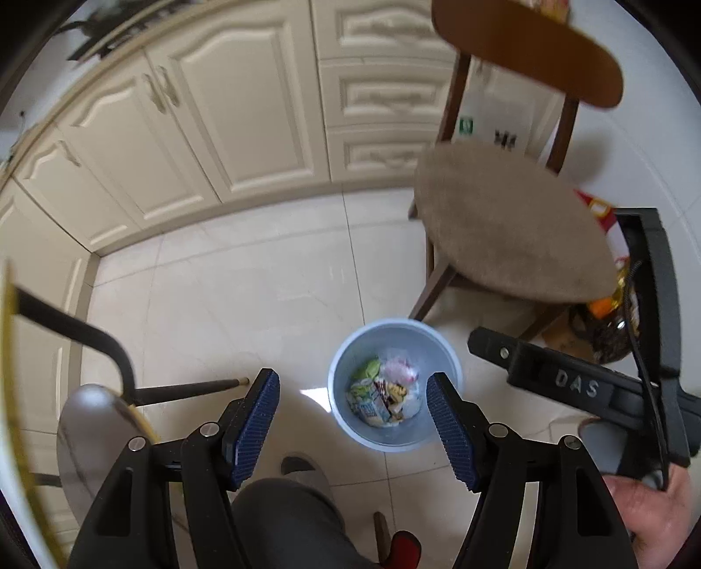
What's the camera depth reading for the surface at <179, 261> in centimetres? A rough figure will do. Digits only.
92
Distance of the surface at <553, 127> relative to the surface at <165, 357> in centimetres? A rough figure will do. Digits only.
162
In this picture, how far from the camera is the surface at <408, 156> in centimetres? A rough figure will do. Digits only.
86
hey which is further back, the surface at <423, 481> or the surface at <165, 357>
surface at <165, 357>
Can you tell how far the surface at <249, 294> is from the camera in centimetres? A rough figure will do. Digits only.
86
